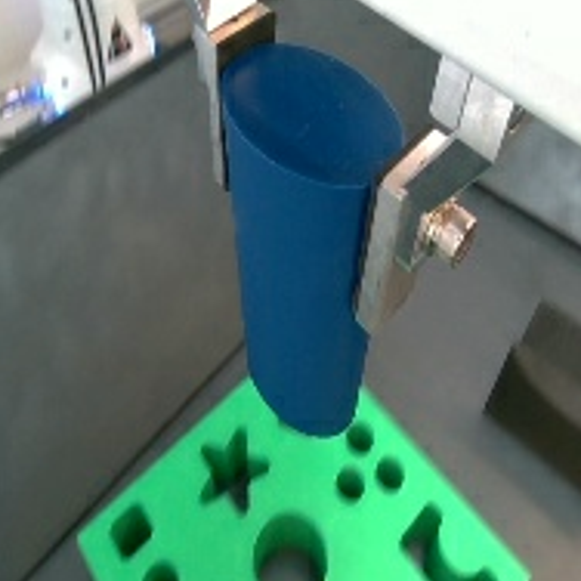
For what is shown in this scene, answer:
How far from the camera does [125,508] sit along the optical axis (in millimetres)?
352

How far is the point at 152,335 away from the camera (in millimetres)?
437

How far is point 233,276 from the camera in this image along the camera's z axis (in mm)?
486

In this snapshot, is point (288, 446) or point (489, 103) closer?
point (489, 103)

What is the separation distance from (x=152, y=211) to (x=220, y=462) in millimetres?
182

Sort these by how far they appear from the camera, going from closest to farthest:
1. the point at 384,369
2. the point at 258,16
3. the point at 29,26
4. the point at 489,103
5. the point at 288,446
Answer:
the point at 489,103
the point at 258,16
the point at 288,446
the point at 384,369
the point at 29,26

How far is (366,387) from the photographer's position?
471mm

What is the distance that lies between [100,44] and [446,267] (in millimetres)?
445

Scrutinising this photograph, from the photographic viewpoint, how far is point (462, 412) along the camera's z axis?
0.458 meters

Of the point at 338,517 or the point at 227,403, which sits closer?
the point at 338,517

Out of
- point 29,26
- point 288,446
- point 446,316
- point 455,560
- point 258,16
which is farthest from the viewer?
point 29,26

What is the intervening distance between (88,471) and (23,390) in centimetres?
7.3

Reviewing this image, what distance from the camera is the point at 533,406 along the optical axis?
41.3 centimetres

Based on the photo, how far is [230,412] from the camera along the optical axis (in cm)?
39.6

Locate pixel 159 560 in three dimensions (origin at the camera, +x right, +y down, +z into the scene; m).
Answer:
(-0.093, 0.144, 0.333)

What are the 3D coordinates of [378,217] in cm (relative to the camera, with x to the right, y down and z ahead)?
(2.1, -1.3, 11.6)

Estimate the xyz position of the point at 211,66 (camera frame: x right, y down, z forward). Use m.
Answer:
(-0.023, -0.049, 0.143)

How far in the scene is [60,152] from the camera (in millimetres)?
401

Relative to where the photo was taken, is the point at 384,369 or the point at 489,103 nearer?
the point at 489,103

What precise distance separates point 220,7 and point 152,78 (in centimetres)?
34.2

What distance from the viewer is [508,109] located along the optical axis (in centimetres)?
9.5

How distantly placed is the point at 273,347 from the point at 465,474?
1.076ft

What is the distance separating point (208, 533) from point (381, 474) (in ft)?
0.468
